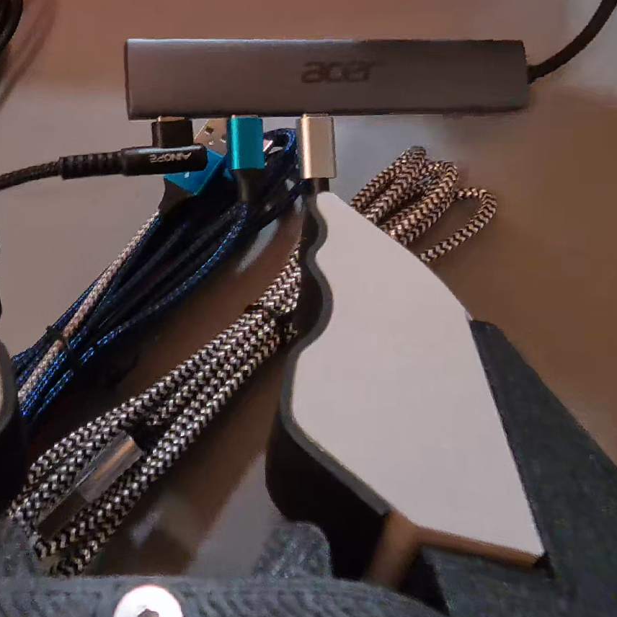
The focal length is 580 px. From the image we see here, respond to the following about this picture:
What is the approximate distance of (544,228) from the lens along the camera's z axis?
0.196 meters

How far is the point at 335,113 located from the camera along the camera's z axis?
0.552ft

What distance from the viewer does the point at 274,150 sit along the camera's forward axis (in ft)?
0.599

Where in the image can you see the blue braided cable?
[102, 309]

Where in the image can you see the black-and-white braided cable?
[184, 369]

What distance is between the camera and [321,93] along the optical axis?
0.543 ft

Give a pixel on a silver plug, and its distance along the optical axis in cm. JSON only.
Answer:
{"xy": [317, 143], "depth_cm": 16.2}

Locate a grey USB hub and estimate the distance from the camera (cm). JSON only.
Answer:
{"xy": [326, 71], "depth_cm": 16.6}

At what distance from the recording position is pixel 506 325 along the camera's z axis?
185 millimetres

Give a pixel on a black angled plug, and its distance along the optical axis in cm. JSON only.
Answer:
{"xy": [166, 153], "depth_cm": 14.6}

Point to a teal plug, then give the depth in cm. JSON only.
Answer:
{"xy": [245, 143], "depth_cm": 15.4}

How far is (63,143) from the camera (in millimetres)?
193
